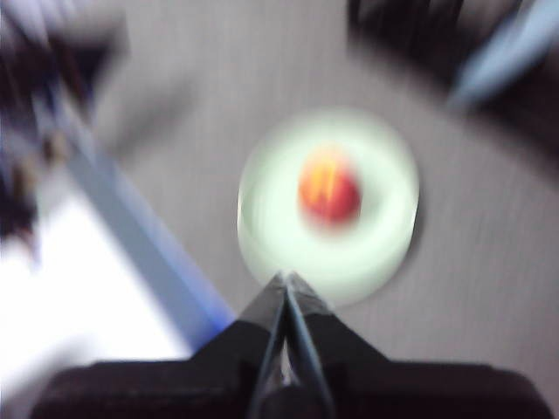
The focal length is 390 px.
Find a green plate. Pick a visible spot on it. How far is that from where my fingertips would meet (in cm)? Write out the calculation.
Where the fingertips would meet: pixel (286, 284), depth ≈ 13.4 cm
Green plate: pixel (346, 262), depth ≈ 42.7 cm
Forward = object depth − fingertip depth = 42.7 − 13.4 = 29.3 cm
Right of the fingertips ≈ 6.5 cm
Down from the fingertips ≈ 3.3 cm
Distance = √(forward² + right² + down²) = √(29.3² + 6.5² + 3.3²) = 30.2 cm
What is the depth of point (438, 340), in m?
0.378
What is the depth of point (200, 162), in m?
0.529
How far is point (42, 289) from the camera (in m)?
0.473
